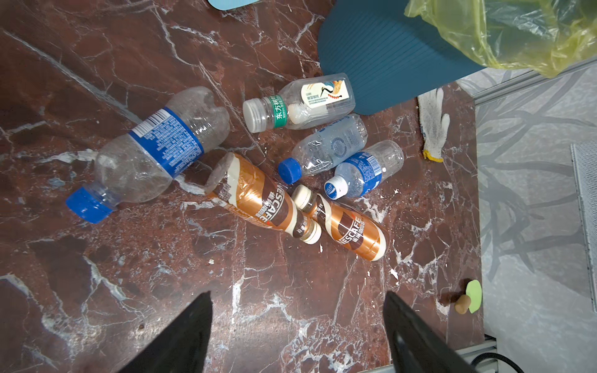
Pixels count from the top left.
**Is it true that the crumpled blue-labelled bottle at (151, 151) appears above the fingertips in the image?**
Yes.

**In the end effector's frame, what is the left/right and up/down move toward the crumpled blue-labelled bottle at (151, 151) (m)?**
Left: 0.131 m; up: 0.028 m.

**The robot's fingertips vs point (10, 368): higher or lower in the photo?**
Higher.

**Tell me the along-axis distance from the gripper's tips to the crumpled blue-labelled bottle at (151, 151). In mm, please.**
Roughly 124 mm.

